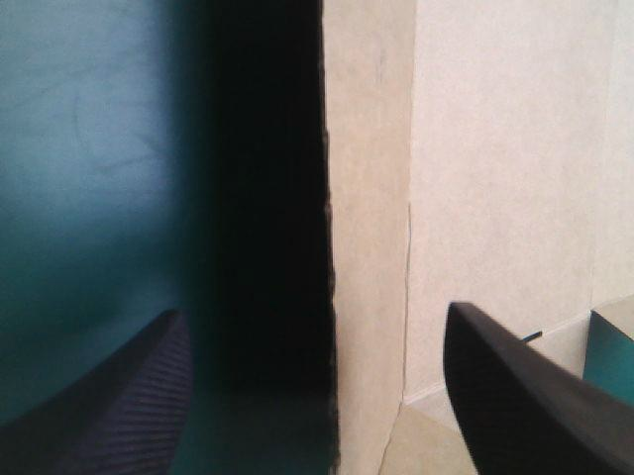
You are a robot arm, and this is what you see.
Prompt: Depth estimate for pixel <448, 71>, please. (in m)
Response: 0.220 m

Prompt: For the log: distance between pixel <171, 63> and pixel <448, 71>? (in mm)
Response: 127 mm

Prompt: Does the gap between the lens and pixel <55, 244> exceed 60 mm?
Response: yes

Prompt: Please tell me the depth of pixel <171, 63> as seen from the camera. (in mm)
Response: 148 mm

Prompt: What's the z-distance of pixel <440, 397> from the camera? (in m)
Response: 0.249 m

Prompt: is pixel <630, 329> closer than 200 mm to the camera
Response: no

